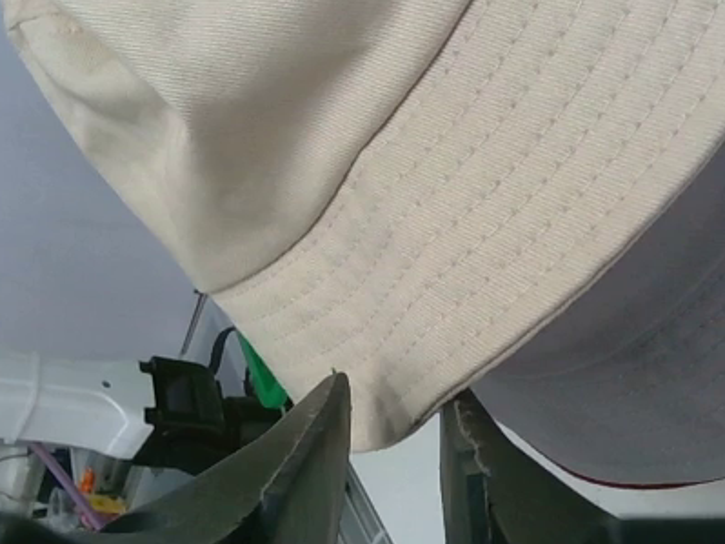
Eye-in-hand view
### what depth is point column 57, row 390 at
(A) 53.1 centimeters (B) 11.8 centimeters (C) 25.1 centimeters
A

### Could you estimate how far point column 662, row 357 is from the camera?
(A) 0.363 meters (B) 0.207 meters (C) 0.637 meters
B

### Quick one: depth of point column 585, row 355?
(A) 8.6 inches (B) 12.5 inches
A

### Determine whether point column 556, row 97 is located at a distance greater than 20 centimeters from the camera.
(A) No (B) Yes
A

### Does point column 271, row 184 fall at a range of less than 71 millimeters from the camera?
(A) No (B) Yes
A

